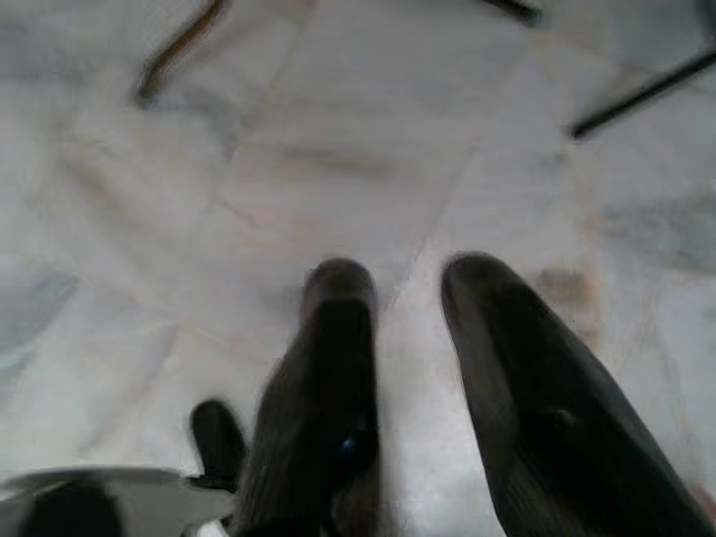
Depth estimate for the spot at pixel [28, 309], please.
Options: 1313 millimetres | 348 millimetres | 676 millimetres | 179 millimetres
676 millimetres

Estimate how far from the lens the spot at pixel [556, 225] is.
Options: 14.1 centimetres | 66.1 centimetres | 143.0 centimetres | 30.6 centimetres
66.1 centimetres

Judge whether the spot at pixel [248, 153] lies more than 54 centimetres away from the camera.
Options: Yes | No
Yes

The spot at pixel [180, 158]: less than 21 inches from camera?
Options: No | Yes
No

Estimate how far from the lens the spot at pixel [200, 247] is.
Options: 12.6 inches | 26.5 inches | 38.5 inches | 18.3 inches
26.5 inches

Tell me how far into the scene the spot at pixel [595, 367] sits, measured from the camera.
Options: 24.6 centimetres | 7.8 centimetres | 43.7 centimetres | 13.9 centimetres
7.8 centimetres

